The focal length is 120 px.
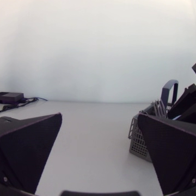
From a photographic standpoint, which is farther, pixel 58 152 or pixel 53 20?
pixel 53 20

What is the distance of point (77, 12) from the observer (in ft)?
2.181

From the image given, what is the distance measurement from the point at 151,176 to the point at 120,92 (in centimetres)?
60.9

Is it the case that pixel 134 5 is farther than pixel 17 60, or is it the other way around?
pixel 17 60

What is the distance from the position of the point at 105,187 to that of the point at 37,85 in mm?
778

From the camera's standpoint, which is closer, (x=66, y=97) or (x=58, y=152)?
(x=58, y=152)

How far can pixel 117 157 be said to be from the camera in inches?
12.69

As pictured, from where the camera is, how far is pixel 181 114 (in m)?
0.233

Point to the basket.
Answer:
[140, 138]

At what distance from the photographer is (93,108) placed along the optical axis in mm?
715

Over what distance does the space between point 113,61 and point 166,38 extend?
0.428 meters

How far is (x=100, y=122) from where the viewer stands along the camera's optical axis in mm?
533

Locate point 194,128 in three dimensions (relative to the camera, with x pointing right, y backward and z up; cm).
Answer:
(5.1, -4.9, -1.7)

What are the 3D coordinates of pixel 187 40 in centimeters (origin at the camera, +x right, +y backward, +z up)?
(69.6, -69.2, 43.5)

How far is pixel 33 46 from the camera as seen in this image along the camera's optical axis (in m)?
0.722

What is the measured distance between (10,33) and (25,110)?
62.7cm

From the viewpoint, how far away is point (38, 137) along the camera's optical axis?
0.070m

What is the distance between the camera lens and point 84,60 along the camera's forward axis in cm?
75.1
